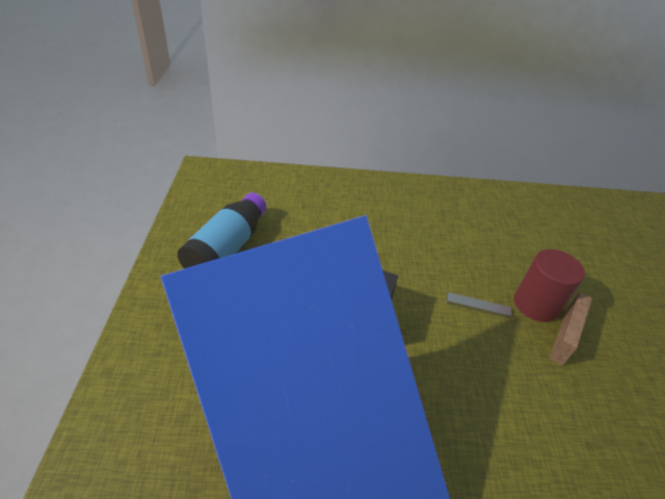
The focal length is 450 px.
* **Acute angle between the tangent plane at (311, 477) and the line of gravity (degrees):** 46 degrees
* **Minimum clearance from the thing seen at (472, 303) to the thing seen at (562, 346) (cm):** 4.9 centimeters
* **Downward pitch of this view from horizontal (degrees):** 44 degrees
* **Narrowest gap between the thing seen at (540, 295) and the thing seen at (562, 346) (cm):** 0.6 centimeters
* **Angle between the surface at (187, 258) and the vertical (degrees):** 0 degrees
